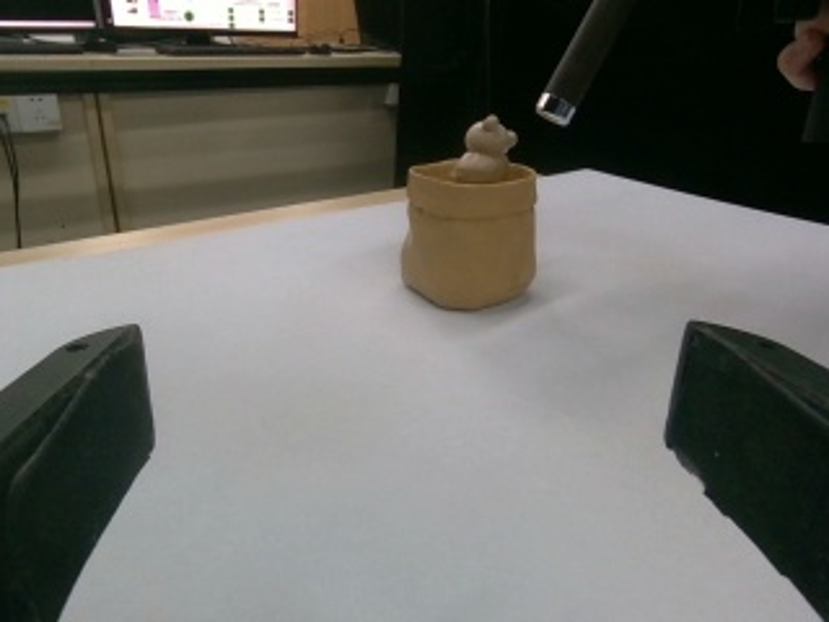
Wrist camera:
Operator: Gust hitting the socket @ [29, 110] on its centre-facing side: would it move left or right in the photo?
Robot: left
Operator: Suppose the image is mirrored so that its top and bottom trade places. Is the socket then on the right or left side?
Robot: left
